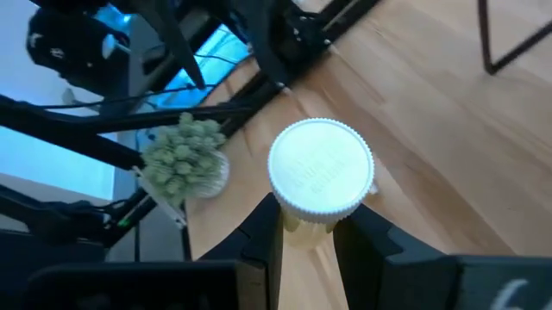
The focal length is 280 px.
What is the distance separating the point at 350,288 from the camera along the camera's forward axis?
0.266ft

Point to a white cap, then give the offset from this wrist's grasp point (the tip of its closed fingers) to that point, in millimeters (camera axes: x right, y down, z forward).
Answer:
(320, 167), offset (-1, -15, -41)

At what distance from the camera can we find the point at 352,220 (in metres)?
0.079

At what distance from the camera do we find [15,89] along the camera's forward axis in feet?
7.274

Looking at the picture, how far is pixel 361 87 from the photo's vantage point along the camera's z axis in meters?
0.418

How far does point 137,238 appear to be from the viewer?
2143 mm

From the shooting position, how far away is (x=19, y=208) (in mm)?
537

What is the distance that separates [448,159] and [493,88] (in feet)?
0.311

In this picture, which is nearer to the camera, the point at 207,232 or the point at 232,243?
the point at 232,243

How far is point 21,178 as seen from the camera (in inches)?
88.46

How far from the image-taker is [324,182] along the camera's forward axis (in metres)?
0.067

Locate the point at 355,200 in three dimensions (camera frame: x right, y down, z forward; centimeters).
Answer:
(1.7, 1.1, 6.5)

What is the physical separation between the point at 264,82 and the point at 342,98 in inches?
7.10

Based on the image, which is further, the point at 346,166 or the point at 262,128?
the point at 262,128

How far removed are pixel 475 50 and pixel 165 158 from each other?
44.6 centimetres

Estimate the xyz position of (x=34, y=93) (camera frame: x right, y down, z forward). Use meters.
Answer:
(-2.078, -0.518, 2.316)

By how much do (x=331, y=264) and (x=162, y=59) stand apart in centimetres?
72.5

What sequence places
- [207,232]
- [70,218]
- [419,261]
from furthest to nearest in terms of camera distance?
[70,218] → [207,232] → [419,261]
